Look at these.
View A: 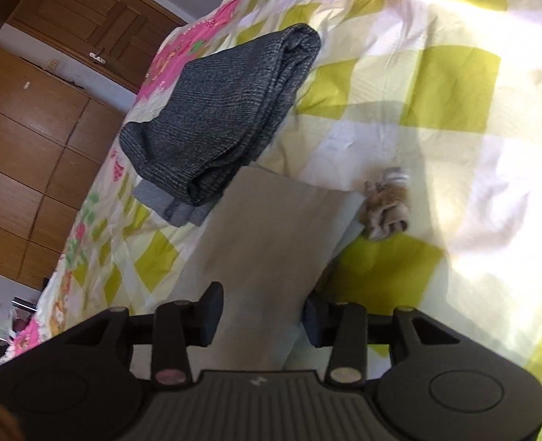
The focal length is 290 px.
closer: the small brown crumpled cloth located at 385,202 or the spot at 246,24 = the small brown crumpled cloth located at 385,202
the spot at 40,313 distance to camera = 103.8 centimetres
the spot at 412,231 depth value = 12.7 centimetres
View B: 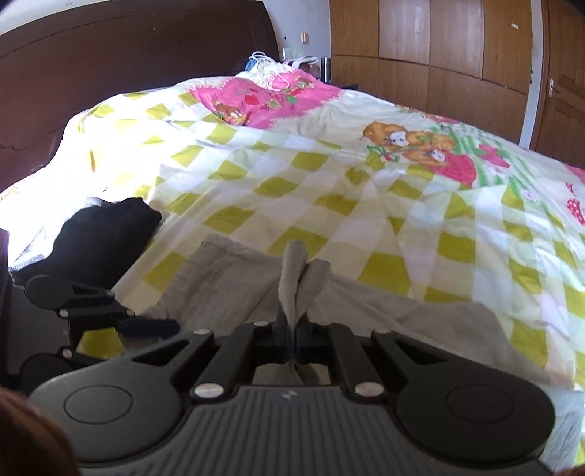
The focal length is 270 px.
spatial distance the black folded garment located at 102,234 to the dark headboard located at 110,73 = 69.8 centimetres
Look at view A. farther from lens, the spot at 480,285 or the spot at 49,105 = the spot at 49,105
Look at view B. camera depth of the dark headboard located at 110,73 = 61.1 centimetres
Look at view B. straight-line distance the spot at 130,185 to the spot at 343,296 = 47.6 centimetres
